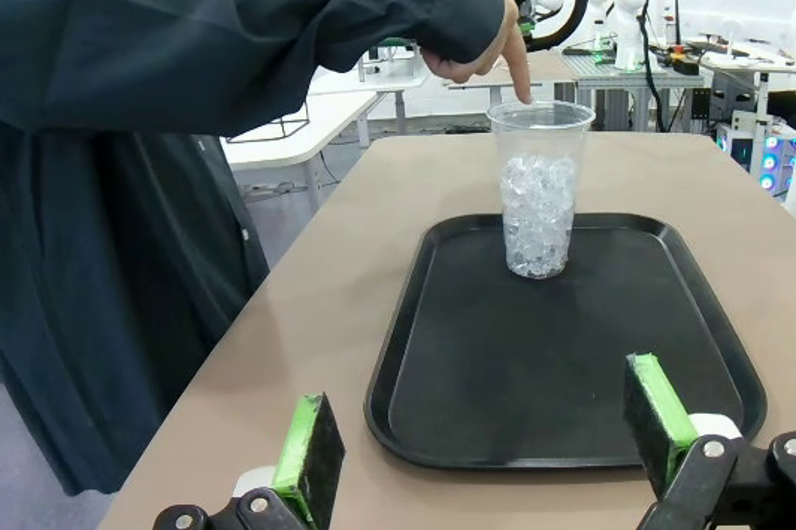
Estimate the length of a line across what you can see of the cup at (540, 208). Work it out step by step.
True size ≈ 15.7 cm
Edges: (540, 103), (540, 278)
Size in pixels = 278 - 103 = 175 px
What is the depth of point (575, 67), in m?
2.366
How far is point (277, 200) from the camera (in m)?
2.995
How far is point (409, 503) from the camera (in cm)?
27.9
